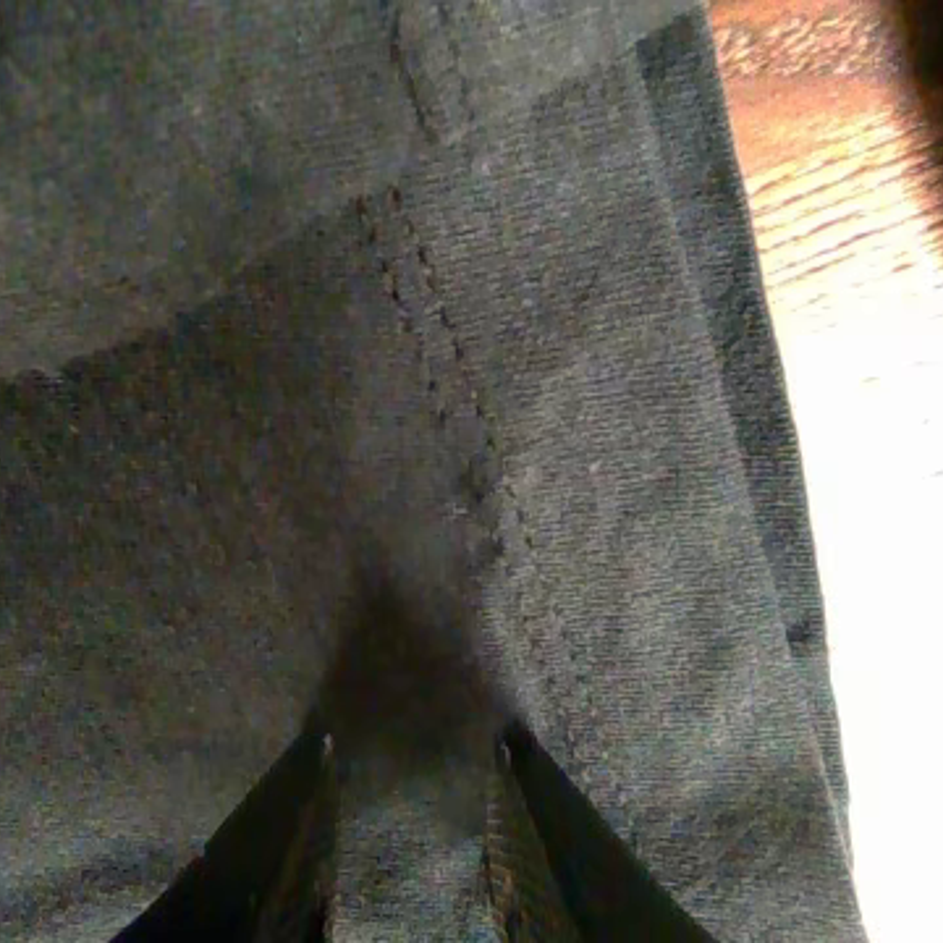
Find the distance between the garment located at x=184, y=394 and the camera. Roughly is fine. 86 millimeters
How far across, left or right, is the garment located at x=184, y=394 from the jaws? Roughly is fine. left: 23 millimeters
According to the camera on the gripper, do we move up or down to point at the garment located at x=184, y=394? up
